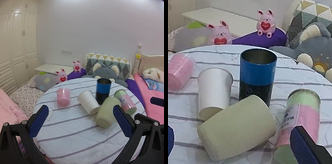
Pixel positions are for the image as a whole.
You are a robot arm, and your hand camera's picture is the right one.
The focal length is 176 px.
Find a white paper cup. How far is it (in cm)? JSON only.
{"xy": [214, 92], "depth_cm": 30.1}
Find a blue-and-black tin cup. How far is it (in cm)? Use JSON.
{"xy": [258, 76], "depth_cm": 29.0}
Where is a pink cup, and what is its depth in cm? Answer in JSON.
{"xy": [178, 72], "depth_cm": 35.9}
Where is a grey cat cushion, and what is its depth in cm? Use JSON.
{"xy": [331, 58], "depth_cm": 78.2}
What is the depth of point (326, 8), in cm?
92.9
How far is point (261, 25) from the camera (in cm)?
97.5
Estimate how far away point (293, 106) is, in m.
0.276
